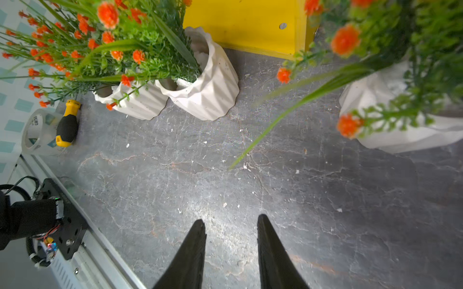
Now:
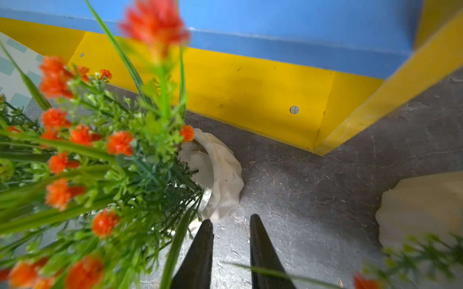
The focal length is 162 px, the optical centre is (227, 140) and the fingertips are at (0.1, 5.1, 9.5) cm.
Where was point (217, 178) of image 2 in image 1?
[211, 56]
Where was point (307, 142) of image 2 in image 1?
[291, 49]
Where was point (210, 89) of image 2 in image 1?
[217, 19]
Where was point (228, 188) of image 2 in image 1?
[221, 70]
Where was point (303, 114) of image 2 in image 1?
[289, 28]
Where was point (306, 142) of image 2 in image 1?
[290, 50]
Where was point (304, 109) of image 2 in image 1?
[291, 24]
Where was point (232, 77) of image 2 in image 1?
[235, 7]
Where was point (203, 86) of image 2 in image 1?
[213, 17]
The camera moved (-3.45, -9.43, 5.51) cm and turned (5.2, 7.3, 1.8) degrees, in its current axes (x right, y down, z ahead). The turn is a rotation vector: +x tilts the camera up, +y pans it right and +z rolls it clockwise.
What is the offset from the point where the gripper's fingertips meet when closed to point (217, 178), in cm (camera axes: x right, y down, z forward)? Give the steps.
Same point in image 1: (211, 56)
Lens distortion: small, but non-square pixels can throw off triangulation
Estimated depth ≈ 12.2 cm
Right of the camera ≈ -0.7 cm
Down from the camera ≈ 2.7 cm
From the fingertips = (right, down, depth) - fingertips = (-0.7, 2.7, 12.2) - (0.1, 5.1, 9.5) = (-0.8, -2.4, 2.7) cm
Between the fingers? no
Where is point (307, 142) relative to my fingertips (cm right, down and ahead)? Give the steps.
Same point in image 1: (291, 49)
Lens distortion: small, but non-square pixels can throw off triangulation
Estimated depth ≈ 17.7 cm
Right of the camera = (x - centre x) · depth / focal length = (307 - 227) · 17.7 / 162 = 8.7 cm
Down from the camera = (y - centre y) · depth / focal length = (142 - 140) · 17.7 / 162 = 0.2 cm
From the fingertips = (right, down, depth) - fingertips = (8.7, 0.2, 17.7) - (0.1, 5.1, 9.5) = (8.6, -4.9, 8.2) cm
Between the fingers? no
